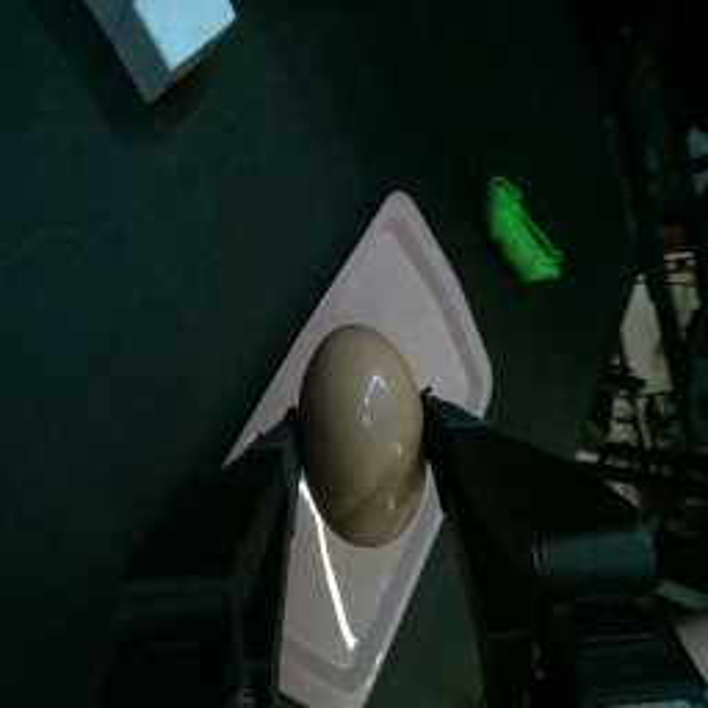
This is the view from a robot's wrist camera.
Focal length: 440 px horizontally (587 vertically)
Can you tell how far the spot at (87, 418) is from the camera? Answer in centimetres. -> I'd say 18.4 centimetres.
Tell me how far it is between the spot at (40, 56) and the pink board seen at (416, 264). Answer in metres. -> My estimate is 0.228 metres.
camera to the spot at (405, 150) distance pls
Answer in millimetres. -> It's roughly 313 millimetres from the lens.
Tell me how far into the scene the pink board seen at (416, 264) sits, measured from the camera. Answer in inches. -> Maybe 12.5 inches.
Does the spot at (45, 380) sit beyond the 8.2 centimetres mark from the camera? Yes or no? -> Yes
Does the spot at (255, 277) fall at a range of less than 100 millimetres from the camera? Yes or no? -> No
